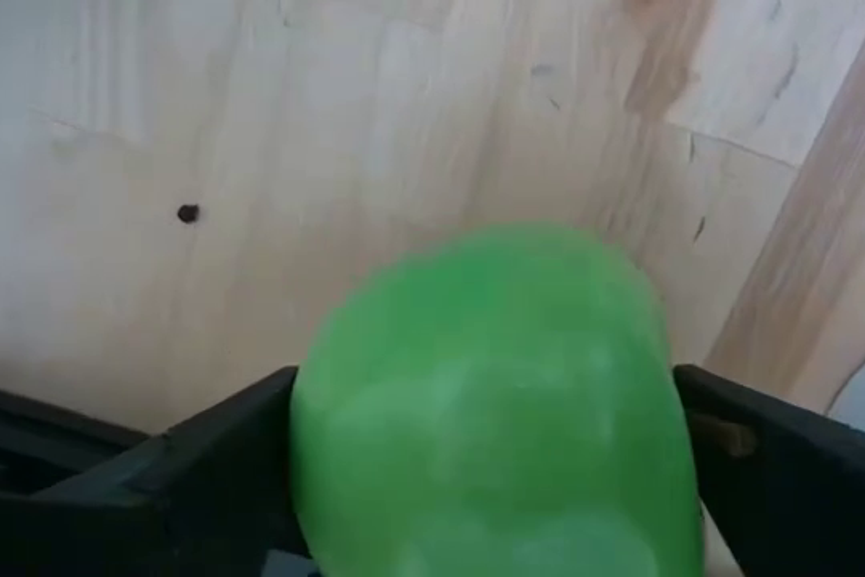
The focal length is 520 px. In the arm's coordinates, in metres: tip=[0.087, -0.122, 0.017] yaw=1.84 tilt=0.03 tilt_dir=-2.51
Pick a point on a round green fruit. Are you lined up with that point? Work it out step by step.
Round green fruit: pixel (494, 407)
Spot straight below the gripper: (487, 384)
Gap right in the picture ≈ -0.003 m
Gap up in the picture ≈ 0.016 m (as if seen from straight overhead; perspective puts the point's pixel below the landing spot)
Picture right, in the arm's axes = (cos(yaw), sin(yaw)) = (cos(1.84), sin(1.84)) = (-0.266, 0.964)
Picture up, in the arm's axes = (-sin(yaw), cos(yaw)) = (-0.964, -0.266)
Move = gap right * picture right + gap up * picture up = -0.003 * (-0.266, 0.964) + 0.016 * (-0.964, -0.266) = (-0.015, -0.007) m
Target = tip + move = (0.087, -0.122) + (-0.015, -0.007) = (0.072, -0.129) m
Length of the move = sqrt((-0.015)^2 + (-0.007)^2) = 0.017 m
Lined up (within 0.02 m)? 0.017 < 0.02, so yes
